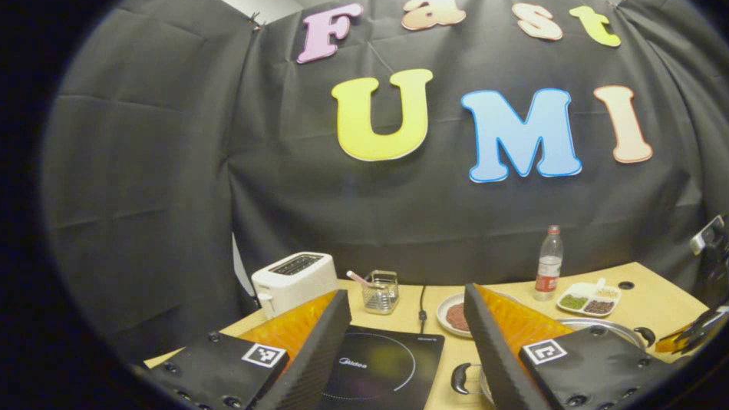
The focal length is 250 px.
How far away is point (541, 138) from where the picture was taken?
0.59m

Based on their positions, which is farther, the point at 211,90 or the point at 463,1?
the point at 211,90

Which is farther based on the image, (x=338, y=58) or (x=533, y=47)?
(x=338, y=58)

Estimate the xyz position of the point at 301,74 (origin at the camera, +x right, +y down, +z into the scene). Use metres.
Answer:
(-0.277, -0.588, 0.849)

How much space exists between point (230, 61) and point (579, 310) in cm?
170.1

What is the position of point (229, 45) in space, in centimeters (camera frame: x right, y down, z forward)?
(-74.8, -87.6, 85.2)

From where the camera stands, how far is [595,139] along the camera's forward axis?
19.63 inches

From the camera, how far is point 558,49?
49.4cm

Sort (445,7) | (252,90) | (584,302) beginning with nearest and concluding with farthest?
(584,302), (445,7), (252,90)

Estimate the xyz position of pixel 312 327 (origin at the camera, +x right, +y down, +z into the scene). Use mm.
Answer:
(-28, 70, 108)

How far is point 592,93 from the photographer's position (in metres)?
0.47

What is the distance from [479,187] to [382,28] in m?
0.79

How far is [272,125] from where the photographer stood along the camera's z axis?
2.936 ft

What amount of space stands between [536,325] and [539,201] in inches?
27.45

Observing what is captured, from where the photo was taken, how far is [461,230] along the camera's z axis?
71.2 cm

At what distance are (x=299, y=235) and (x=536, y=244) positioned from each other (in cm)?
82.7

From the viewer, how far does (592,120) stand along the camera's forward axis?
0.49 meters

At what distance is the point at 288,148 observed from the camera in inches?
34.30

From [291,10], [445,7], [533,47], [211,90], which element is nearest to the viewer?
[533,47]

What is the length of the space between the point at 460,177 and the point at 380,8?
0.89 meters

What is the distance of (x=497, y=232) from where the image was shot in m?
0.67

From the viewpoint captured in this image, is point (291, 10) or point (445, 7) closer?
point (445, 7)

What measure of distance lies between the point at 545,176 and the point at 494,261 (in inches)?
13.63
